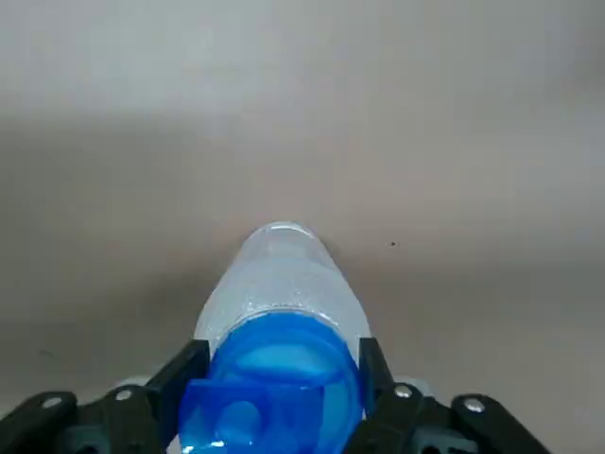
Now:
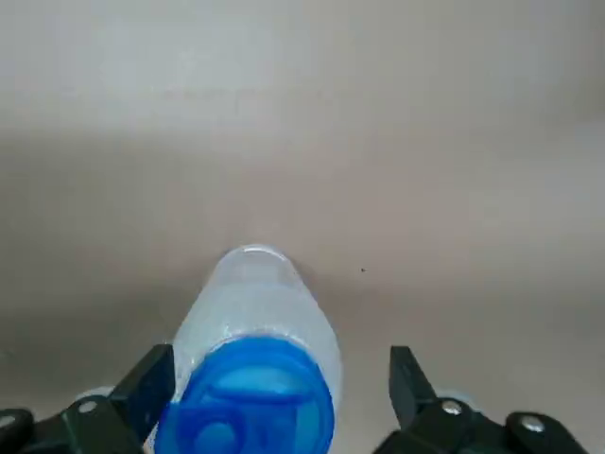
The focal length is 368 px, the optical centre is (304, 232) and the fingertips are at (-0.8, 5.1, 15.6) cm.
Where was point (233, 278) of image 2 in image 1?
[258, 254]
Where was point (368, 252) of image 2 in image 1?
[395, 226]
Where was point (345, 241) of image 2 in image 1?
[371, 216]
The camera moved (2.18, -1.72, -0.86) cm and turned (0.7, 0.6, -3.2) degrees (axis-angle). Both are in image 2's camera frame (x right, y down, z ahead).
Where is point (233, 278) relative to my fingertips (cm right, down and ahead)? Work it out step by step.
Match in image 1: (258, 254)
Lens distortion: small
Corrected for the turn = (258, 254) rotated by (-0.7, -0.6, 3.2) degrees = (253, 256)
Parallax in y = 256 − 278 = -22 px
Pixels from centre = 256 − 232 = 24 px
Depth = (focal length × move down − pixels from centre × move ahead) / parallax = (368 × (-1.72) − 24 × (-0.86)) / (-22) = (-632.96 − (-20.64)) / (-22) = -612.32 / (-22) = 27.8 cm
Right of the camera = (x − centre x) × depth / focal length = (233 − 304) × 27.8 / 368 = -5.4 cm
Down from the camera = (y − centre y) × depth / focal length = (278 − 232) × 27.8 / 368 = 3.5 cm
From the fingertips = (right, down, depth) − fingertips = (-5.4, 3.5, 27.8) − (-0.8, 5.1, 15.6) = (-4.6, -1.6, 12.2) cm
Would the fingertips close on that exact spot? no
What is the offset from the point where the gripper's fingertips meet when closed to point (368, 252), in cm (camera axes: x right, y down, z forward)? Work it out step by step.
Match in image 1: (395, 226)
Lens distortion: small
Corrected for the turn = (395, 226) rotated by (-0.7, -0.6, 3.2) degrees = (391, 235)
Parallax in x = 391 − 368 = 23 px
Pixels from centre = 391 − 304 = 87 px
Depth = (focal length × move right − pixels from centre × move ahead) / parallax = (368 × 2.18 − 87 × (-0.86)) / 23 = (802.24 − (-74.82)) / 23 = 877.06 / 23 = 38.1 cm
Right of the camera = (x − centre x) × depth / focal length = (368 − 304) × 38.1 / 368 = 6.6 cm
Down from the camera = (y − centre y) × depth / focal length = (252 − 232) × 38.1 / 368 = 2.1 cm
From the fingertips = (right, down, depth) − fingertips = (6.6, 2.1, 38.1) − (-0.8, 5.1, 15.6) = (7.4, -3.0, 22.5) cm
Would the fingertips close on that exact spot? no
